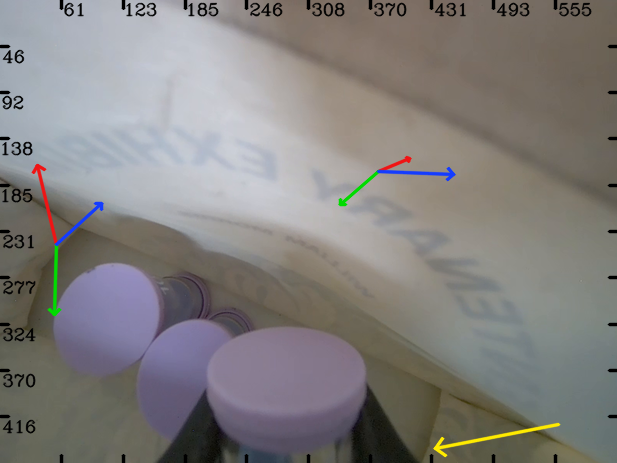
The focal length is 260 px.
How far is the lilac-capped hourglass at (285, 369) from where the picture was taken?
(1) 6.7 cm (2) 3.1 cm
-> 1
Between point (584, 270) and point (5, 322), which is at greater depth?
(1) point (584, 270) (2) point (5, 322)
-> 2
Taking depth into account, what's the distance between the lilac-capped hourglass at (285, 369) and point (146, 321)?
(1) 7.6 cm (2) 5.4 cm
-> 1
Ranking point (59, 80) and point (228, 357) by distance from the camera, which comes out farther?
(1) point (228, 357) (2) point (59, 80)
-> 1
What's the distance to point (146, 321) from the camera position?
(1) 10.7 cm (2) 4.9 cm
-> 1
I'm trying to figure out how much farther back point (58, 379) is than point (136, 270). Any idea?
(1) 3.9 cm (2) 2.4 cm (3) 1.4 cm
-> 1
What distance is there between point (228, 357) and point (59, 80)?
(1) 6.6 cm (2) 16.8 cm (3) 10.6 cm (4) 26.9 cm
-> 1
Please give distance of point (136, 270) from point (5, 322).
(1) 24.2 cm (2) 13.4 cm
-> 2
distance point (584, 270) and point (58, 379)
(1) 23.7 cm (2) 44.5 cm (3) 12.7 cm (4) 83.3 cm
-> 1
